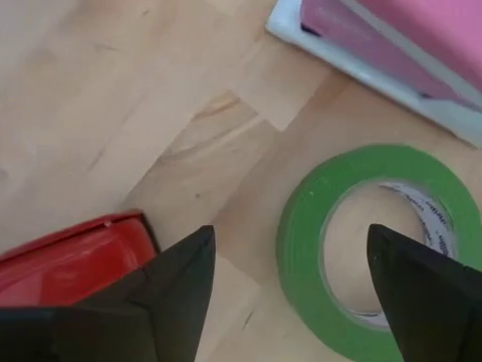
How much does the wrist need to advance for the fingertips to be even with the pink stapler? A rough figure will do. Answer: 68 mm.
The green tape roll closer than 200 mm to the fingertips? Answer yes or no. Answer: Yes.
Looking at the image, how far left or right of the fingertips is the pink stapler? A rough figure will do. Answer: Right: 73 mm.
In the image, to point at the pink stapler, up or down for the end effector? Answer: Up.
